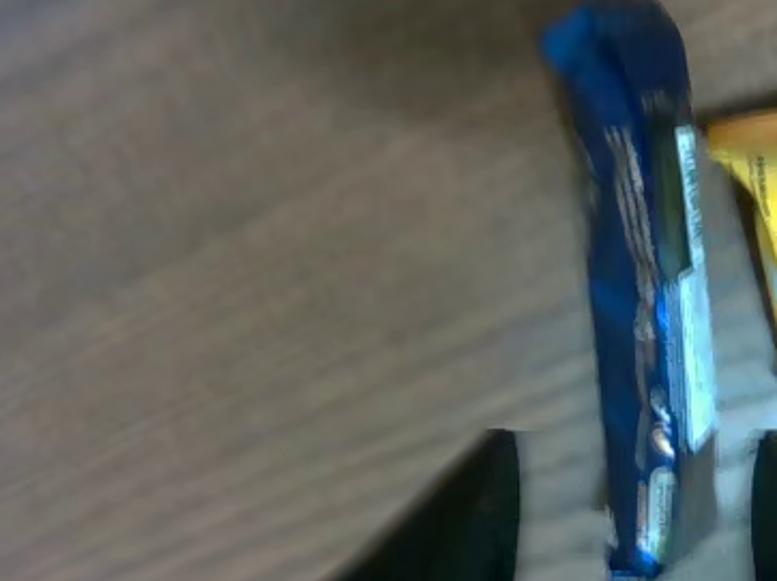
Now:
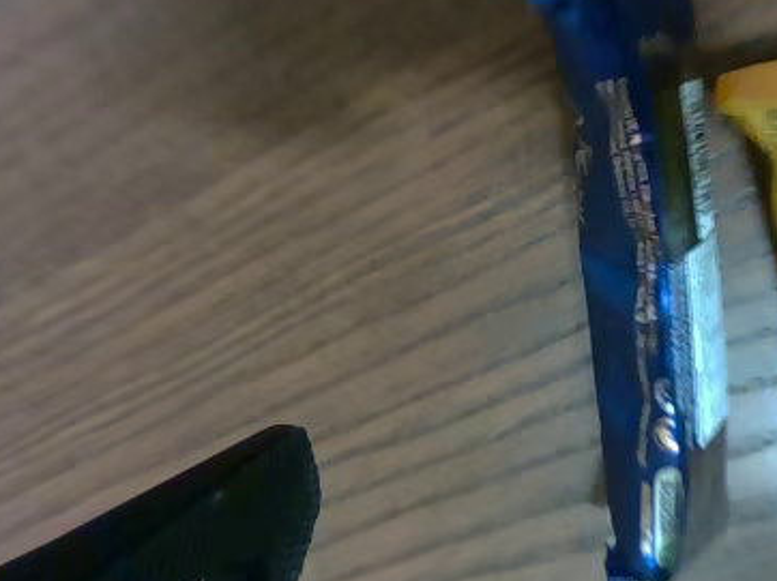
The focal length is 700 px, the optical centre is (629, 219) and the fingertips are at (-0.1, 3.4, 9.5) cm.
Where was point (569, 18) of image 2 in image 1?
[582, 79]
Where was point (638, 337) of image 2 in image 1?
[638, 353]
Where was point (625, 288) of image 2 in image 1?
[627, 309]
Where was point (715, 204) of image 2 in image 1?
[706, 238]
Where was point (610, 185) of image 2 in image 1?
[615, 220]
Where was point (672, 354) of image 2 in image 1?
[668, 367]
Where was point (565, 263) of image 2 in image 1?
[573, 287]
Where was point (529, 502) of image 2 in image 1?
[538, 509]
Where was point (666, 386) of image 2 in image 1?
[661, 395]
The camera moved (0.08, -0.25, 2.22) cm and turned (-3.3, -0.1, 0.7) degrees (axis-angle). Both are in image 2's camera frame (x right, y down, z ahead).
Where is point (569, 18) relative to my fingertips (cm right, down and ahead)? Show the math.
In image 1: (582, 79)
Lens distortion: small
With the camera's turn undone = (582, 79) rotated by (3.3, 0.1, -0.7) degrees = (581, 37)
Shift in y = 37 - 18 = 19 px
Pixels from centre = 37 - 219 = -182 px
Depth = (focal length * move down - pixels from centre * move ahead) / shift = (700 * (-0.25) - (-182) * 2.22) / 19 = (-175 - (-404.04)) / 19 = 229.04 / 19 = 12.1 cm
Right of the camera = (x - centre x) * depth / focal length = (569 - 629) * 12.1 / 700 = -1.0 cm
Down from the camera = (y - centre y) * depth / focal length = (18 - 219) * 12.1 / 700 = -3.5 cm
Offset = (right, down, depth) - fingertips = (-1.0, -3.5, 12.1) - (-0.1, 3.4, 9.5) = (-0.9, -6.9, 2.6) cm
Would closing now pinch that exact spot? no
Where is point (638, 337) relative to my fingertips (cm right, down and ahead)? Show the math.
In image 1: (638, 353)
Lens distortion: small
With the camera's turn undone = (638, 353) rotated by (3.3, 0.1, -0.7) degrees = (641, 311)
Shift in y = 311 - 337 = -26 px
Pixels from centre = 311 - 219 = 92 px
Depth = (focal length * move down - pixels from centre * move ahead) / shift = (700 * (-0.25) - 92 * 2.22) / (-26) = (-175 - 204.24) / (-26) = -379.24 / (-26) = 14.6 cm
Right of the camera = (x - centre x) * depth / focal length = (638 - 629) * 14.6 / 700 = 0.2 cm
Down from the camera = (y - centre y) * depth / focal length = (337 - 219) * 14.6 / 700 = 2.5 cm
Offset = (right, down, depth) - fingertips = (0.2, 2.5, 14.6) - (-0.1, 3.4, 9.5) = (0.3, -0.9, 5.1) cm
Would closing now pinch that exact spot? no
